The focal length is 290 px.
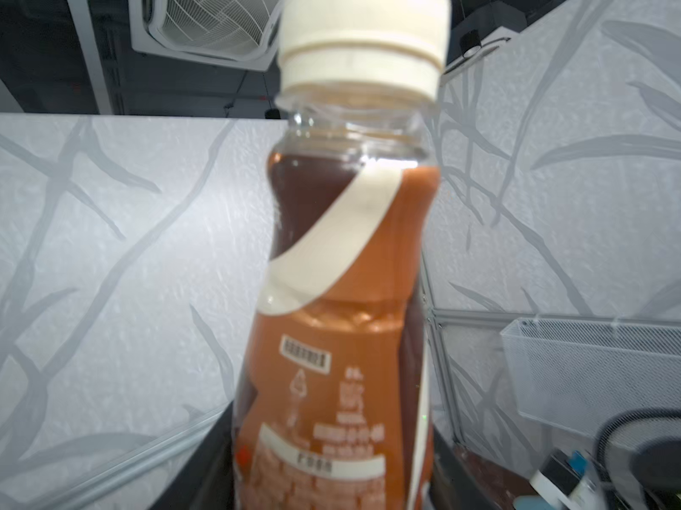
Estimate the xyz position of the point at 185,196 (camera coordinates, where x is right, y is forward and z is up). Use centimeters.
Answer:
(-30.9, 55.2, 10.8)

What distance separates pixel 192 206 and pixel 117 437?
398 mm

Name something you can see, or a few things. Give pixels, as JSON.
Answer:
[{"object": "held bottle", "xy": [341, 352]}]

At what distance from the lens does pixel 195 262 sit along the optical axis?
1.818ft

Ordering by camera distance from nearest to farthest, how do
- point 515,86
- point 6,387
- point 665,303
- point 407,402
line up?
point 407,402
point 6,387
point 665,303
point 515,86

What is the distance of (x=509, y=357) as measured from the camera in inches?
26.21

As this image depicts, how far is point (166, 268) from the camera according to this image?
52.4 centimetres

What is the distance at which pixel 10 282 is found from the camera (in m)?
0.40

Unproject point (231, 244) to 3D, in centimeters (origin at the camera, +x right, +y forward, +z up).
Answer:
(-23.3, 59.9, 2.1)

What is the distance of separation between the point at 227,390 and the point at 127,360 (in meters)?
0.19

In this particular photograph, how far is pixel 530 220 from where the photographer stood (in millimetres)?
666

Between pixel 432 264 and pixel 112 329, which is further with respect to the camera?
pixel 432 264

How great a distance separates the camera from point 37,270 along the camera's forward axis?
1.379 ft

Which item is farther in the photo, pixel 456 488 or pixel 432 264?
pixel 432 264

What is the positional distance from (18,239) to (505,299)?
0.97m

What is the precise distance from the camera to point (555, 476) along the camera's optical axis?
0.34 m

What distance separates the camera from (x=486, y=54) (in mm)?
663

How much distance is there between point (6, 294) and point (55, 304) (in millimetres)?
59
